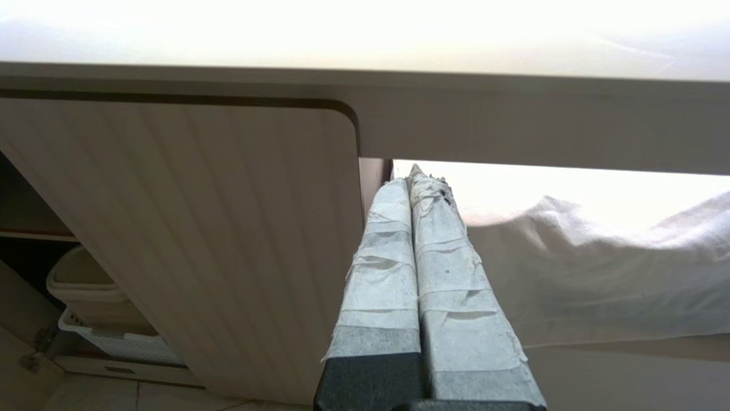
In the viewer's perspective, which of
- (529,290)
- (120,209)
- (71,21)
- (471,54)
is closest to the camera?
(471,54)

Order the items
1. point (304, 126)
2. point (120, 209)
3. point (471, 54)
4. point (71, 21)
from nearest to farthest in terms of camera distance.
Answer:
point (471, 54)
point (304, 126)
point (71, 21)
point (120, 209)

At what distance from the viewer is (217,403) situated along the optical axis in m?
1.02

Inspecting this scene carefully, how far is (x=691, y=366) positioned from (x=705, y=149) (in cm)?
48.7

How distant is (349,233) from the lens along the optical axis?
0.47 metres

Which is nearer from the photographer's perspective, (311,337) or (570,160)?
(570,160)

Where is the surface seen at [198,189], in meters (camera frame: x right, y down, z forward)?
(-0.176, -0.016, 0.446)

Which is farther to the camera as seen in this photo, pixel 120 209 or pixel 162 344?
pixel 162 344

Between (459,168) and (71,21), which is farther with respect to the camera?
(459,168)

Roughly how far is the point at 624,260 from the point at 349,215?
403mm

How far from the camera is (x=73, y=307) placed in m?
0.86

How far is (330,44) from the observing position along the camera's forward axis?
1.136 feet

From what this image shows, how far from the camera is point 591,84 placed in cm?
30.3

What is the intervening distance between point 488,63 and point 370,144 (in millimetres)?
124

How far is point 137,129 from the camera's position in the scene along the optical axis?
0.39m

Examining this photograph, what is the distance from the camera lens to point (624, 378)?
69.6 centimetres

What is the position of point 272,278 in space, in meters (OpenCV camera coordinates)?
(-0.127, 0.101, 0.579)

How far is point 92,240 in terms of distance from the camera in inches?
22.11

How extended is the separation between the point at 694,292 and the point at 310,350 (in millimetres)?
619

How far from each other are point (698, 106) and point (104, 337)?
104.8 cm

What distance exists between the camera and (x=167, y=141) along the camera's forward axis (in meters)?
0.40

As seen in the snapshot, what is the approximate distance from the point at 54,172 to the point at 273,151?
265mm

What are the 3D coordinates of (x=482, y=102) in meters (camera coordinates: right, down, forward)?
(0.092, -0.080, 0.329)
